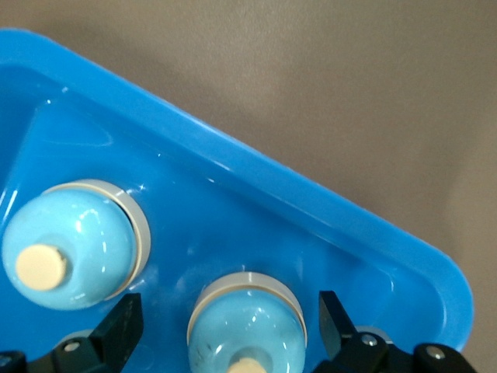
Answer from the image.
To line up with the light-blue bell at pixel (x=76, y=242), the gripper must shift left.
Right now, the tray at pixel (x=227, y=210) is 4.8 centimeters from the gripper tips.
In this image, the depth of the light-blue bell at pixel (x=76, y=242) is roughly 12.8 centimeters.
To be aimed dead at the light-blue bell at pixel (x=76, y=242), I should move in my camera view up.
